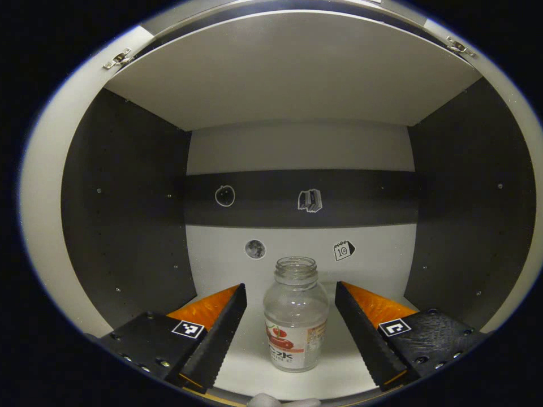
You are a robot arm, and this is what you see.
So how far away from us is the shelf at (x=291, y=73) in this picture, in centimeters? 16.2 centimeters
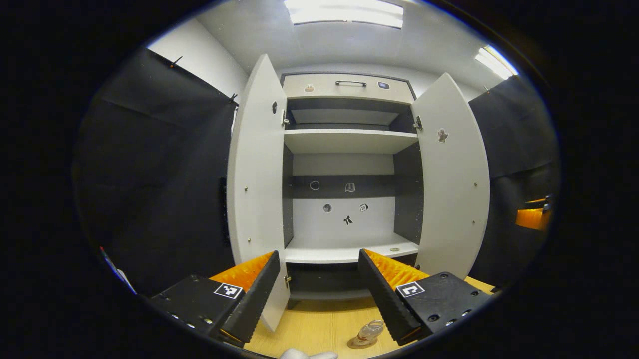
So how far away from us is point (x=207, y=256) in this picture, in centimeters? 66.5 centimeters
